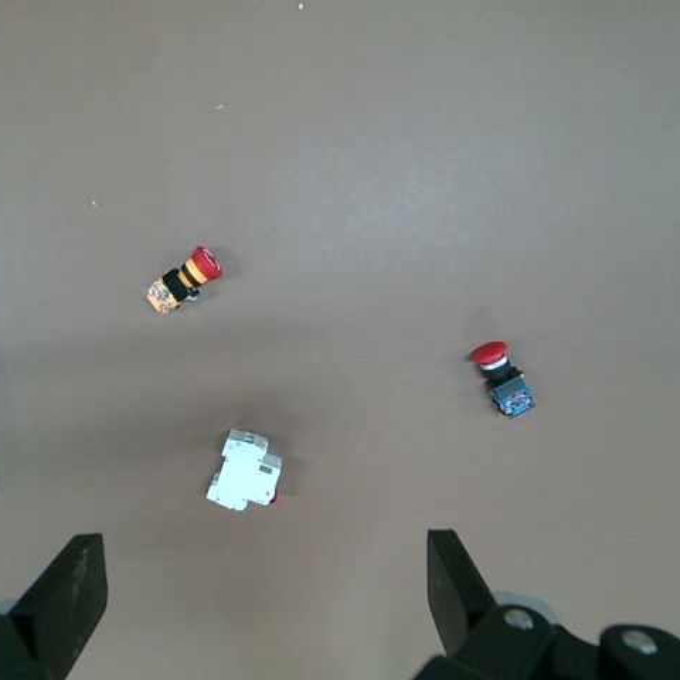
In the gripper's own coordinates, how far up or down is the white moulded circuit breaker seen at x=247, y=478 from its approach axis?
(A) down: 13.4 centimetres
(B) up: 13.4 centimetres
A
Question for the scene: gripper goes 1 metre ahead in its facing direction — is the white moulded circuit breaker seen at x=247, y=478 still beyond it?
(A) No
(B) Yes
A
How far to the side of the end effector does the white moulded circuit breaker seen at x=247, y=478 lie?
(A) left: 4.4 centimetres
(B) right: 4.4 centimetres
A
